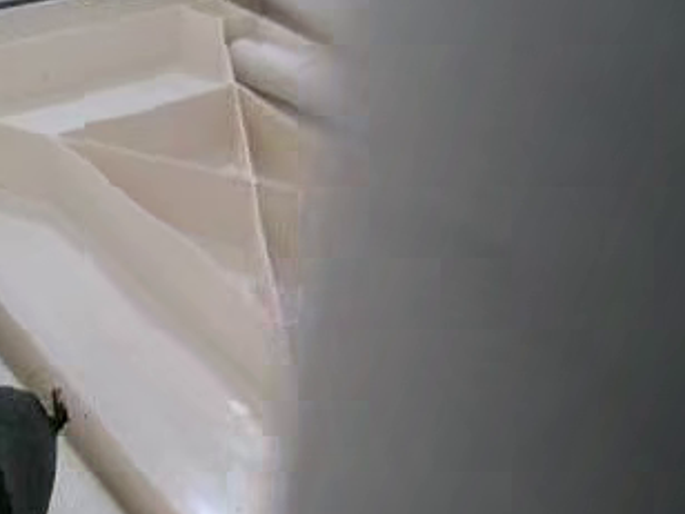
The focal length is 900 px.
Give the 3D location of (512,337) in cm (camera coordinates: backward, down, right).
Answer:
(-5.6, 0.5, 1.0)

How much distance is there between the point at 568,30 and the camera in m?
0.053

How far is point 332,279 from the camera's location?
0.065 m

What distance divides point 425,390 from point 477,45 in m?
0.022

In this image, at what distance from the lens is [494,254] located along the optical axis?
0.185ft

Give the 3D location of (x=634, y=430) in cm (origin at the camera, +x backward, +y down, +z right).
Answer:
(-5.4, 1.0, 1.6)

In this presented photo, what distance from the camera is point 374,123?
0.062 metres

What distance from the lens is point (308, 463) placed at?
6.7cm

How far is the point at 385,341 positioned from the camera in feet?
0.202

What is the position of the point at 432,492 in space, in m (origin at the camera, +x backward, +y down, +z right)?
(-0.060, 0.015, 0.006)

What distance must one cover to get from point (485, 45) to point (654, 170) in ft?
0.039

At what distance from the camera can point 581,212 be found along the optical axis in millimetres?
53

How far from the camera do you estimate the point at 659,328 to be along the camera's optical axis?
0.053m

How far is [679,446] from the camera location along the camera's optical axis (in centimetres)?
5.4
